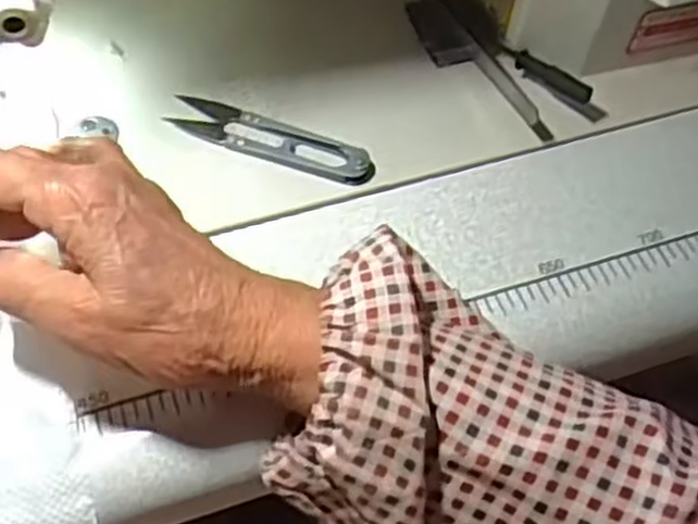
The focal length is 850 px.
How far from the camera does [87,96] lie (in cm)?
42.1

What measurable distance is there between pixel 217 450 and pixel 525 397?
0.121 metres

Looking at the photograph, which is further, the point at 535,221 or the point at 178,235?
the point at 535,221

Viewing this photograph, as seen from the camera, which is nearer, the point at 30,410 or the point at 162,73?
the point at 30,410

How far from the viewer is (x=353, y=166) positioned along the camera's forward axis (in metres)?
0.398

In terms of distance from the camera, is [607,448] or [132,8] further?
[132,8]

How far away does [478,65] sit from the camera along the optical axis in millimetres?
439

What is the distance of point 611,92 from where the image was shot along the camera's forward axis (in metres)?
0.440

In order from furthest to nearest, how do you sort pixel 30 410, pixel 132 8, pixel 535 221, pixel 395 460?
pixel 132 8 → pixel 535 221 → pixel 30 410 → pixel 395 460

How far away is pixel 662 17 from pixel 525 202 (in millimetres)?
120

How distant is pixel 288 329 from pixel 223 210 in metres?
0.107

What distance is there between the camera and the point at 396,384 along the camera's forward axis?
0.290 meters

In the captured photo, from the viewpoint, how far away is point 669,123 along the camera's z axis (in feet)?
1.398

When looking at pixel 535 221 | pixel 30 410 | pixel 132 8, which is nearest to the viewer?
pixel 30 410

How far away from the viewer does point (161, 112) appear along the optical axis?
41.8 centimetres

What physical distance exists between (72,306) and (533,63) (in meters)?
0.259

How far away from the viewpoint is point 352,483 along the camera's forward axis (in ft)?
0.975

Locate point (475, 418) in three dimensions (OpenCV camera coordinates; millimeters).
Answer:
(44, 55, 298)

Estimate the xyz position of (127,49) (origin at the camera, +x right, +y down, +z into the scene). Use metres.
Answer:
(-0.114, -0.110, 0.439)

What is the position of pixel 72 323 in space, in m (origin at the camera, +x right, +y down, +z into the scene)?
(-0.094, 0.021, 0.287)

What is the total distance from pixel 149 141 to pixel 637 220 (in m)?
0.234

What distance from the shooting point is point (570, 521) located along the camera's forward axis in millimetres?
293

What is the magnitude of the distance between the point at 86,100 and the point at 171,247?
158 mm
